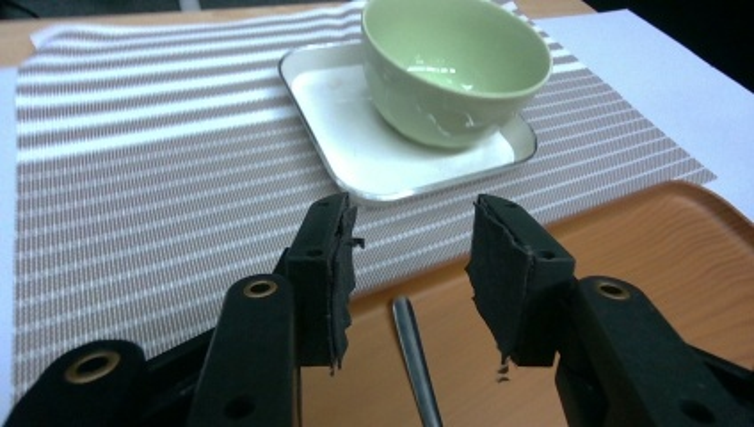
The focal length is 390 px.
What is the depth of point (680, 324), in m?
0.213
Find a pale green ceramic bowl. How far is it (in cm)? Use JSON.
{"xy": [459, 61], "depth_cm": 29.0}
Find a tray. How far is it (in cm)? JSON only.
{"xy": [383, 168], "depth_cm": 24.8}
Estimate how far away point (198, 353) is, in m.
0.066
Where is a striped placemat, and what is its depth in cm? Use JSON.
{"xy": [173, 177], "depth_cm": 22.1}
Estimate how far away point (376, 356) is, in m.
0.176
